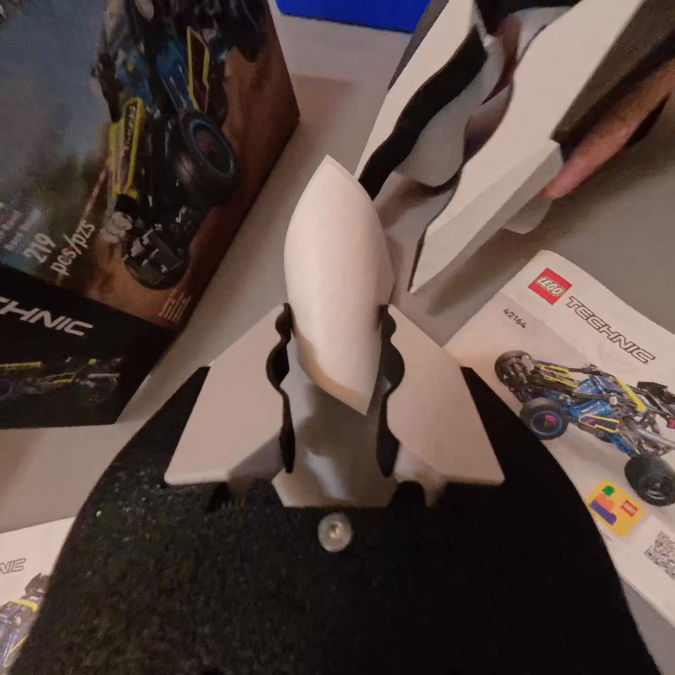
Which one's nearer, the spot at (x=604, y=436) or the spot at (x=239, y=155)?
[1] the spot at (x=604, y=436)
[2] the spot at (x=239, y=155)

1

which is nearer, the spot at (x=131, y=478) or the spot at (x=524, y=315)
[1] the spot at (x=524, y=315)
[2] the spot at (x=131, y=478)

2

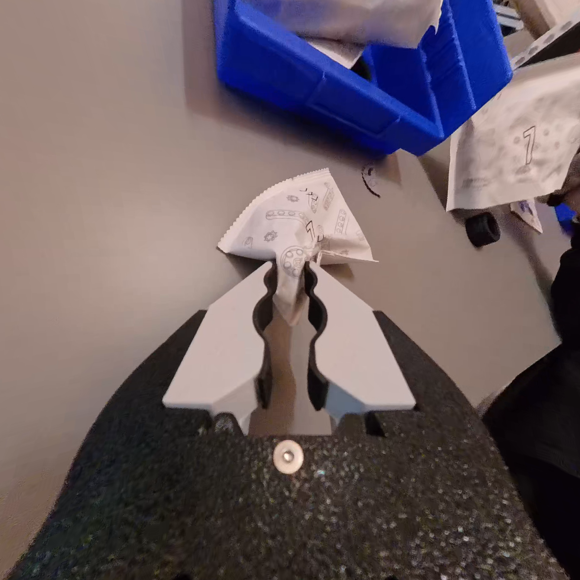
Which one's nearer, the spot at (x=573, y=482) or the spot at (x=270, y=36)?
[1] the spot at (x=270, y=36)
[2] the spot at (x=573, y=482)

1

which is nearer, the spot at (x=460, y=211) or the spot at (x=44, y=102)
[1] the spot at (x=460, y=211)
[2] the spot at (x=44, y=102)

2

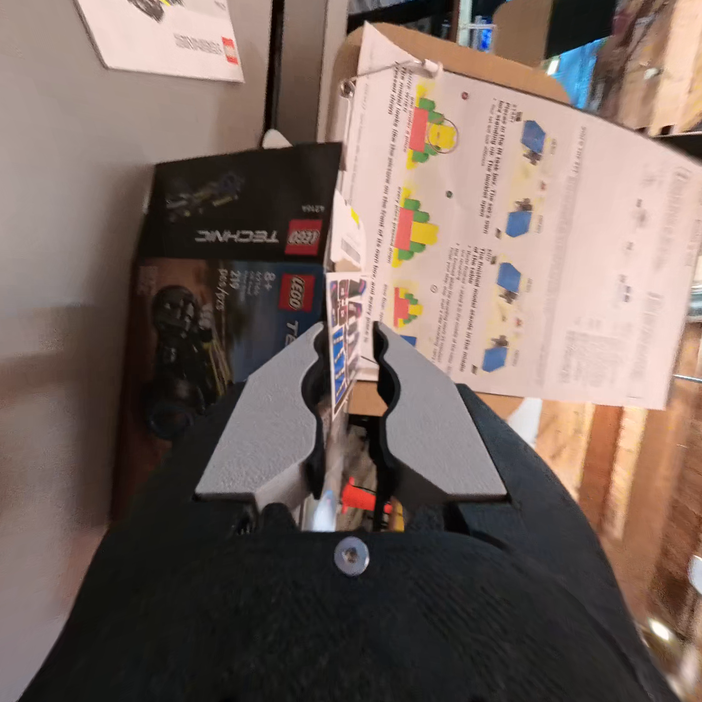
Which one's nearer, the spot at (x=640, y=623) or the spot at (x=270, y=336)?
[1] the spot at (x=270, y=336)
[2] the spot at (x=640, y=623)

1

which is nearer, the spot at (x=507, y=193) or the spot at (x=21, y=182)
[1] the spot at (x=21, y=182)
[2] the spot at (x=507, y=193)

1

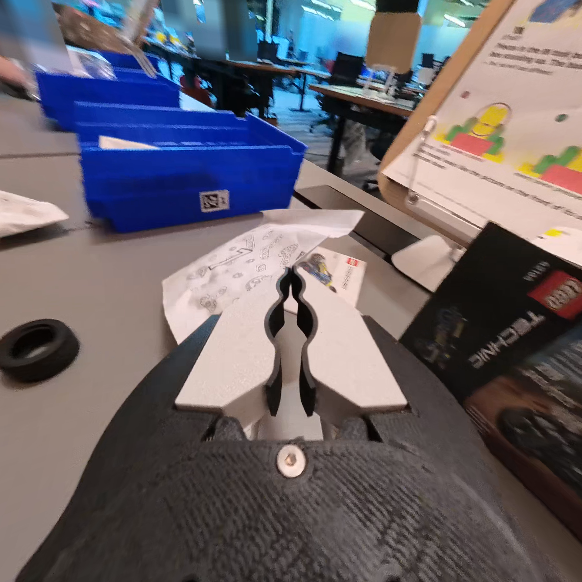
Which one's nearer, the spot at (x=209, y=550) or the spot at (x=339, y=101)?
[1] the spot at (x=339, y=101)
[2] the spot at (x=209, y=550)

2

which is nearer, the spot at (x=438, y=276) or the spot at (x=132, y=134)
[1] the spot at (x=132, y=134)
[2] the spot at (x=438, y=276)

2

